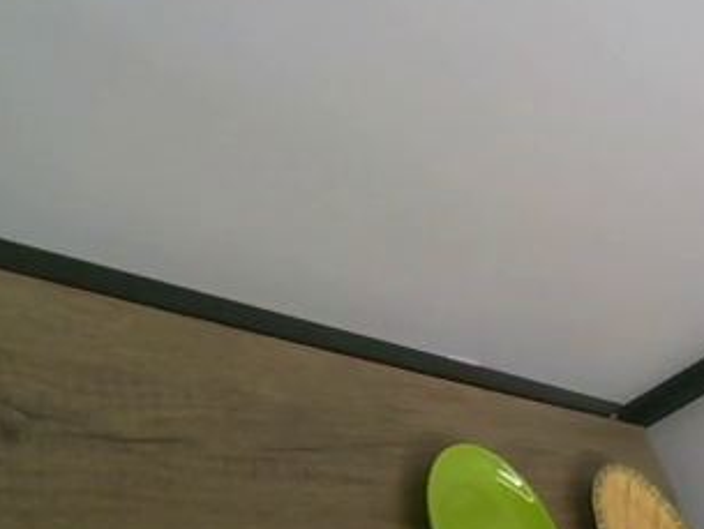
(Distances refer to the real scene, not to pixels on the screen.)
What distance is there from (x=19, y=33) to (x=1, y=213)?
12.1 centimetres

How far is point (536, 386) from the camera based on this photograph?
2.918 feet

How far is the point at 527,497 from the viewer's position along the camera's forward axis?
68.3 centimetres

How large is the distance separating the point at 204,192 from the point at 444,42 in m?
0.164

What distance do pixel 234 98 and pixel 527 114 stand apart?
0.185 m

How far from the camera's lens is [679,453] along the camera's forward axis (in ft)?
3.237

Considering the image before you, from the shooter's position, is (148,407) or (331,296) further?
(331,296)

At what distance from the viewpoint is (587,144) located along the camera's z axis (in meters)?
0.602

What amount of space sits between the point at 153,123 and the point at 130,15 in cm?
7.0

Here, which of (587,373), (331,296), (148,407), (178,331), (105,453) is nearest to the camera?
(105,453)

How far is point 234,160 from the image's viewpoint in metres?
0.529

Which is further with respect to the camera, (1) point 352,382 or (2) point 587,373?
(2) point 587,373

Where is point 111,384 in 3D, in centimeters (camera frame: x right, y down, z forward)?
(-12.4, 6.4, 49.1)

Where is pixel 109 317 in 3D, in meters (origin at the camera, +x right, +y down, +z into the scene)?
(-0.132, 0.030, 0.519)

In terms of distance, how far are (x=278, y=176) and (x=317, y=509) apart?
199 mm

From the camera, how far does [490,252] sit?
0.677 m

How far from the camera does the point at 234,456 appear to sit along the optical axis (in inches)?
20.54

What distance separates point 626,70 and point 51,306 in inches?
14.19

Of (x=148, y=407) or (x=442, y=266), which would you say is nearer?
(x=148, y=407)

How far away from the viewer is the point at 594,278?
2.466 feet

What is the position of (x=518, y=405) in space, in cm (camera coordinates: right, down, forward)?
(15.0, 12.7, 79.7)

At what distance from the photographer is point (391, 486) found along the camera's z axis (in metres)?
0.603

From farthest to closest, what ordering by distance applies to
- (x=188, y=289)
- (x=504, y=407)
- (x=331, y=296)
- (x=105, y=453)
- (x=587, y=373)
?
(x=587, y=373), (x=504, y=407), (x=331, y=296), (x=188, y=289), (x=105, y=453)
